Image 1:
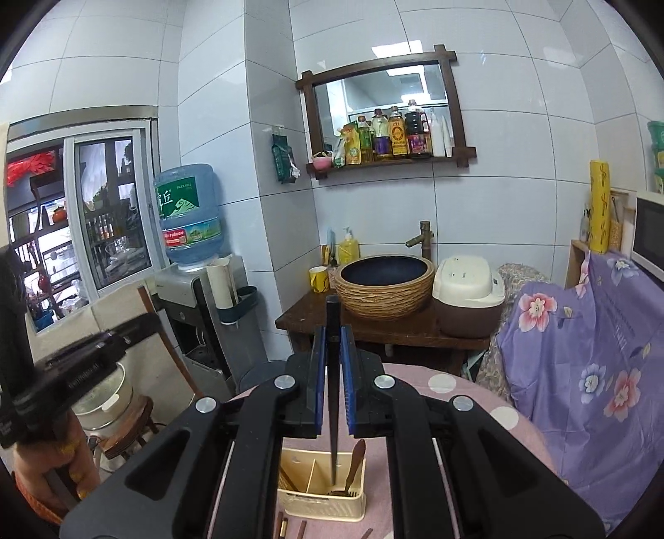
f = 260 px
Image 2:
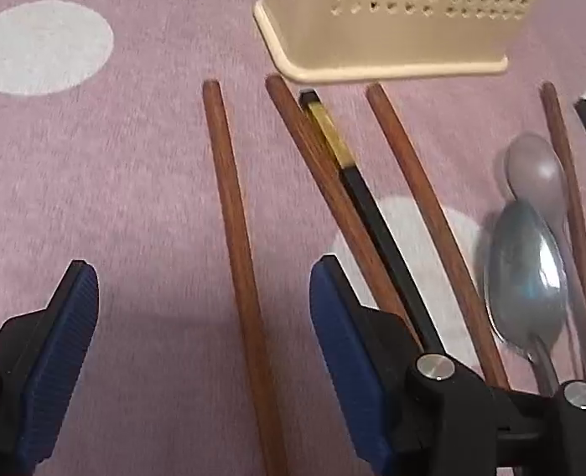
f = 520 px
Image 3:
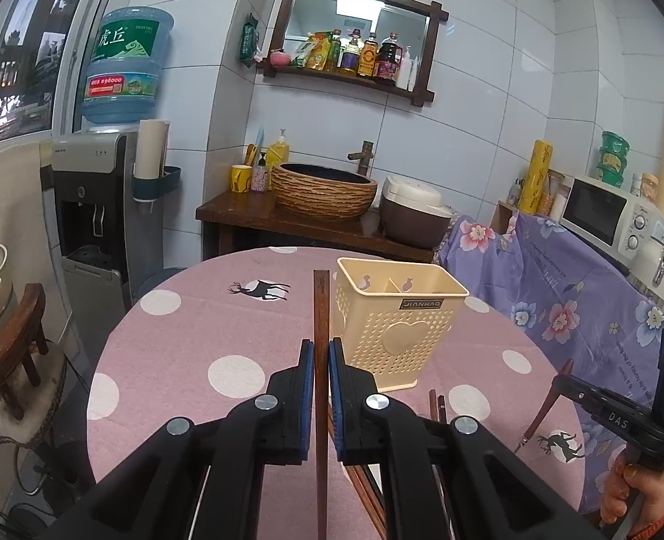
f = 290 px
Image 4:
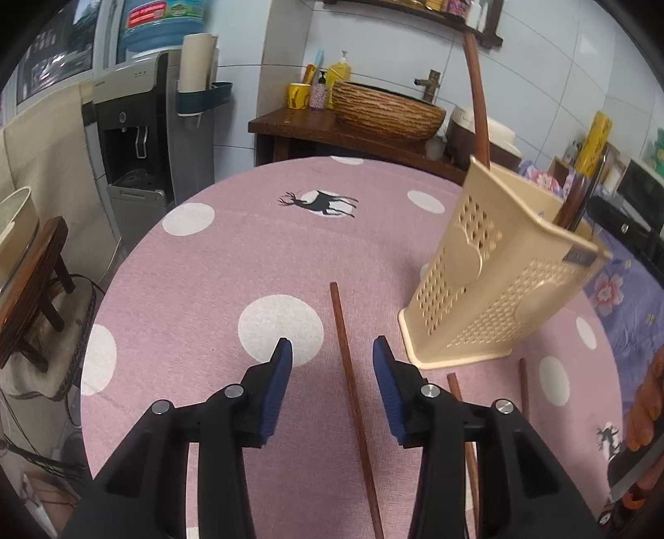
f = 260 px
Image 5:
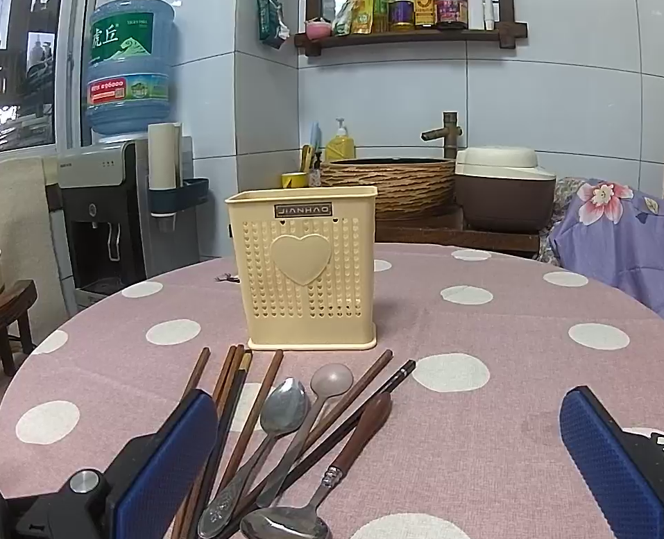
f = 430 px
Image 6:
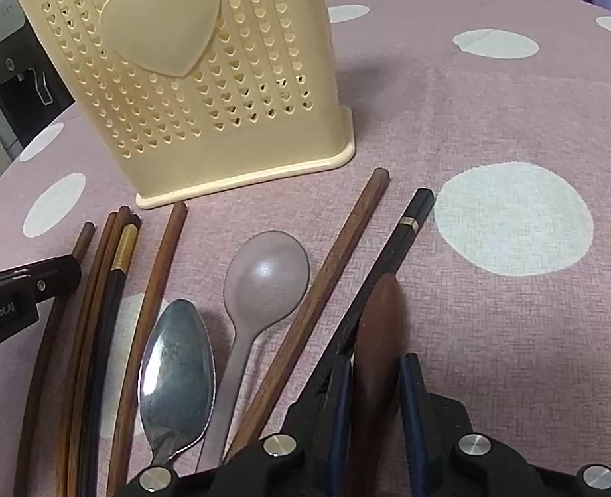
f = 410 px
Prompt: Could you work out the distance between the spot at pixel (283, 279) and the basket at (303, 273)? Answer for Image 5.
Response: That's roughly 2.1 cm.

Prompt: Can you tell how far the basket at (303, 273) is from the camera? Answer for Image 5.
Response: About 40.4 cm.

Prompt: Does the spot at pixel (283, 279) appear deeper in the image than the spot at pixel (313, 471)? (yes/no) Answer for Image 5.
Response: yes

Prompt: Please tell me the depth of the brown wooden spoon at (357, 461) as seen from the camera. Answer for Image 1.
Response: 25.5 cm or so.

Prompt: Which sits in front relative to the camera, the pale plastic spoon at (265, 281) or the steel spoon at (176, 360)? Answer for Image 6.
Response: The steel spoon is the nearer one.

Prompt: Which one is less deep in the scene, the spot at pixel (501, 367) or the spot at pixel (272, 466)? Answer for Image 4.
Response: The spot at pixel (272, 466) is nearer the lens.

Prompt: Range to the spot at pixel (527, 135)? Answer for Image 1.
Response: It's about 73.9 cm away.

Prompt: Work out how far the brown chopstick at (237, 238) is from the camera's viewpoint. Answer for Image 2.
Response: I'd say 17.0 cm.

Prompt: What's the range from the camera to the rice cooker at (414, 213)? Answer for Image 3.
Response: Looks like 81.6 cm.

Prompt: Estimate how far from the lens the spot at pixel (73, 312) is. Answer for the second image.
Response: It's roughly 10.0 cm from the lens.

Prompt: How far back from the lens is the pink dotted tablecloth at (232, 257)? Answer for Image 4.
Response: Depth: 24.7 cm.

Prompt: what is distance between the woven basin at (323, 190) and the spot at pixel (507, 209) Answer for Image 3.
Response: That's roughly 98.2 cm.

